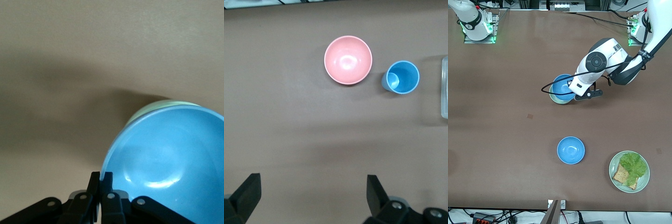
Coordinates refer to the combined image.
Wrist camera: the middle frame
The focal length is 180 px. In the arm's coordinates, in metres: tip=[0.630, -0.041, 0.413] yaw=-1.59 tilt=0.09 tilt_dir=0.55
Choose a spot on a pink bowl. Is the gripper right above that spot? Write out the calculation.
Pink bowl: pixel (347, 60)
Going straight down, the gripper lands at: (329, 126)
Offset right in the image ≈ 0.059 m
Offset up in the image ≈ 0.202 m
Image right, in the arm's axes = (cos(yaw), sin(yaw)) = (cos(-1.59), sin(-1.59)) = (-0.019, -1.000)
Image up, in the arm's axes = (-sin(yaw), cos(yaw)) = (1.000, -0.019)
Move = offset right · image right + offset up · image up = 0.059 · (-0.019, -1.000) + 0.202 · (1.000, -0.019) = (0.201, -0.063) m
New position = tip + move = (0.630, -0.041) + (0.201, -0.063) = (0.831, -0.104) m
Length of the move = √(0.201² + (-0.063)²) = 0.211 m
Lined up (within 0.02 m)? 0.211 ≥ 0.02, so no
